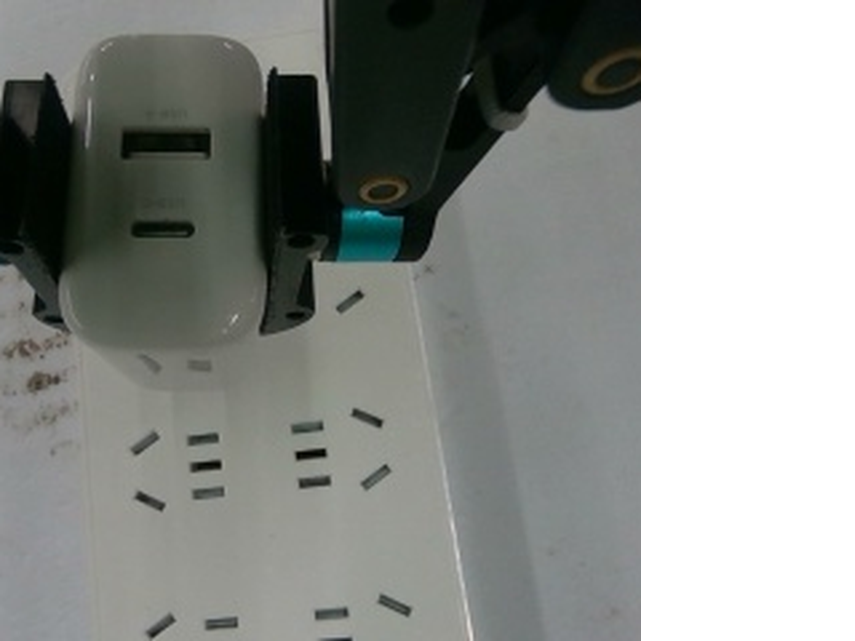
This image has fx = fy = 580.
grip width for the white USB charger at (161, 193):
2.8 cm
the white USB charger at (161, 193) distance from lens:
8.5 cm
